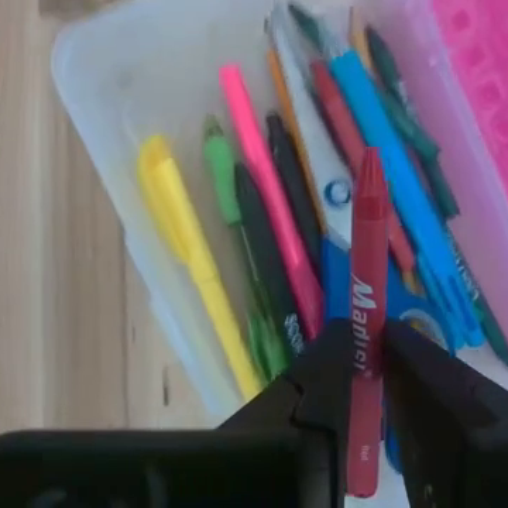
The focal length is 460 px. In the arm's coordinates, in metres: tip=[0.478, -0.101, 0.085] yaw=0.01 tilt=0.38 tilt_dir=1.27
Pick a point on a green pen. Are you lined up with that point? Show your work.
Green pen: pixel (265, 343)
Going straight down, the gripper lands at: (326, 304)
Gap right in the picture: about -0.023 m
Gap up in the picture: about -0.017 m
Picture right, in the arm's axes = (cos(yaw), sin(yaw)) = (cos(0.01), sin(0.01)) = (1.000, 0.010)
Picture up, in the arm's axes = (-sin(yaw), cos(yaw)) = (-0.010, 1.000)
Move = gap right * picture right + gap up * picture up = -0.023 * (1.000, 0.010) + (-0.017) * (-0.010, 1.000) = (-0.023, -0.017) m
New position = tip + move = (0.478, -0.101) + (-0.023, -0.017) = (0.455, -0.118) m
Length of the move = sqrt((-0.023)^2 + (-0.017)^2) = 0.029 m
Lined up (within 0.02 m)? 0.029 >= 0.02, so no
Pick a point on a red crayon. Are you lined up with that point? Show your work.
Red crayon: pixel (371, 205)
Going straight down, the gripper lands at: (326, 304)
Gap right in the picture: about -0.002 m
Gap up in the picture: about 0.029 m
Picture right, in the arm's axes = (cos(yaw), sin(yaw)) = (cos(0.01), sin(0.01)) = (1.000, 0.010)
Picture up, in the arm's axes = (-sin(yaw), cos(yaw)) = (-0.010, 1.000)
Move = gap right * picture right + gap up * picture up = -0.002 * (1.000, 0.010) + 0.029 * (-0.010, 1.000) = (-0.002, 0.029) m
New position = tip + move = (0.478, -0.101) + (-0.002, 0.029) = (0.476, -0.072) m
Length of the move = sqrt((-0.002)^2 + 0.029^2) = 0.029 m
Lined up (within 0.02 m)? 0.029 >= 0.02, so no
